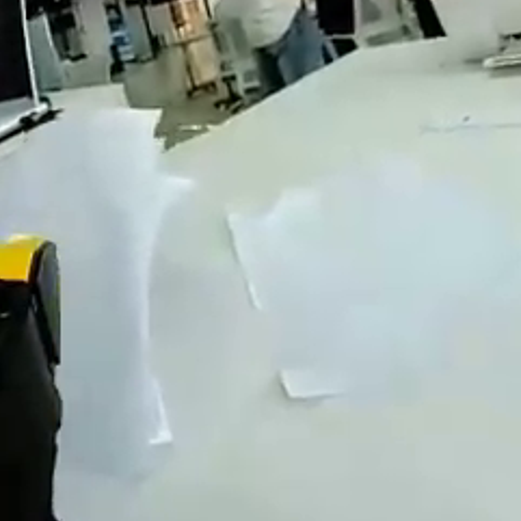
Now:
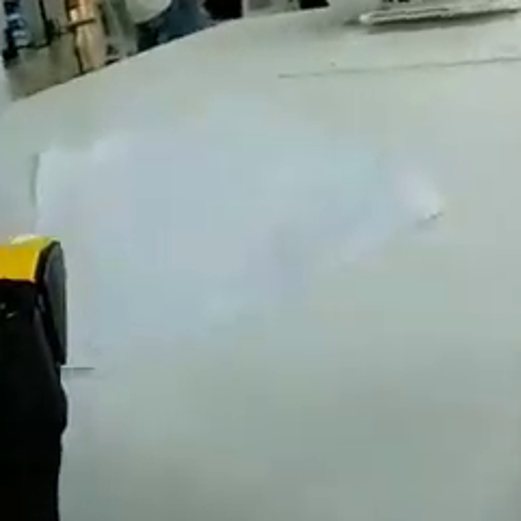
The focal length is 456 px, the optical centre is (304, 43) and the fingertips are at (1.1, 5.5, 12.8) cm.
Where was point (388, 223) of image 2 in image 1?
out of view
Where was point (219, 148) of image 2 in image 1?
[384, 213]
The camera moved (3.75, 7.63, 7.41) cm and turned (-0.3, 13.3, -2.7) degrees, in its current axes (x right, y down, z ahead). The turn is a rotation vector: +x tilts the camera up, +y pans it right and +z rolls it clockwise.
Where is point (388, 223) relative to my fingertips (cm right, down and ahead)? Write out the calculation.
In image 1: out of view, so can't triangulate
Depth by eye ≈ 19.8 cm
Right of the camera ≈ 3.9 cm
Down from the camera ≈ 8.4 cm
From the fingertips = (right, down, depth) − fingertips = (3.9, 8.4, 19.8) − (1.1, 5.5, 12.8) = (2.8, 2.9, 7.0) cm
Between the fingers? no
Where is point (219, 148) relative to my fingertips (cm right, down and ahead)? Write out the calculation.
In image 1: (384, 213)
Lens distortion: too large to triangulate
Depth by eye ≈ 33.3 cm
Right of the camera ≈ -6.4 cm
Down from the camera ≈ 7.9 cm
From the fingertips = (right, down, depth) − fingertips = (-6.4, 7.9, 33.3) − (1.1, 5.5, 12.8) = (-7.5, 2.4, 20.5) cm
Between the fingers? no
